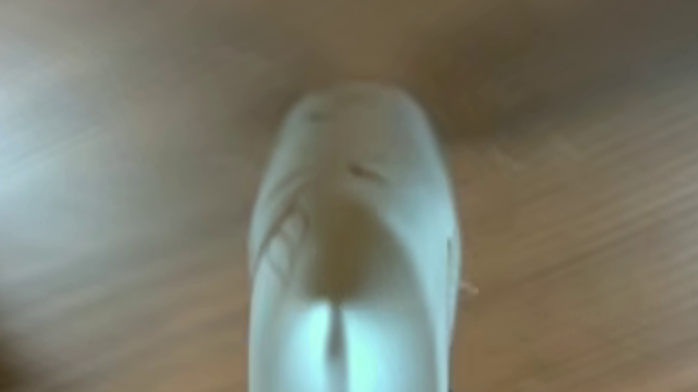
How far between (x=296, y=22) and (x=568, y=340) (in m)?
0.18

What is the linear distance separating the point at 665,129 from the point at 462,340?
0.416ft

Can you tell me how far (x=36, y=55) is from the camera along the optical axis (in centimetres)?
30.3

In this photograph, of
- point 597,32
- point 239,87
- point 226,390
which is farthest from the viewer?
point 226,390

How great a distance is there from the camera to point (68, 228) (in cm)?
32.2

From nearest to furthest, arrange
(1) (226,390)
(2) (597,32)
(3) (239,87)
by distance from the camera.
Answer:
1. (2) (597,32)
2. (3) (239,87)
3. (1) (226,390)

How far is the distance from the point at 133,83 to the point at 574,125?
191 millimetres

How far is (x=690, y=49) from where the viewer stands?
0.27 m

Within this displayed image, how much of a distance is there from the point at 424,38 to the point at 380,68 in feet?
0.07

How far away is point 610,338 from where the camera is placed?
0.30 m

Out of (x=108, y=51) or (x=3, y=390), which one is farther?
(x=3, y=390)

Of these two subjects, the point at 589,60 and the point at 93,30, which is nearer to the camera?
the point at 589,60

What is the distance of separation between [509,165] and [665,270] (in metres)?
0.08

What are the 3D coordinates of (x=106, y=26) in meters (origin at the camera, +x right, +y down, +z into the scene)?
(-0.105, -0.074, 0.296)

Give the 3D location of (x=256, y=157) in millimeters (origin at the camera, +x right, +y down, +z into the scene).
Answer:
(-41, -18, 302)

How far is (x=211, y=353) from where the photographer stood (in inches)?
12.96

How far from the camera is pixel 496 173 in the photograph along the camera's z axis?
11.48 inches

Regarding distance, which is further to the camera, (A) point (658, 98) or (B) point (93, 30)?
(B) point (93, 30)

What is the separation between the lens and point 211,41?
0.958ft

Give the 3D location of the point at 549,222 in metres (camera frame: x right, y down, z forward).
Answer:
(0.087, 0.011, 0.294)

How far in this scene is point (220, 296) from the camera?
321 mm

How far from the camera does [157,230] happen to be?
31.7 cm

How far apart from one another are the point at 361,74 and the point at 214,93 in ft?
0.21
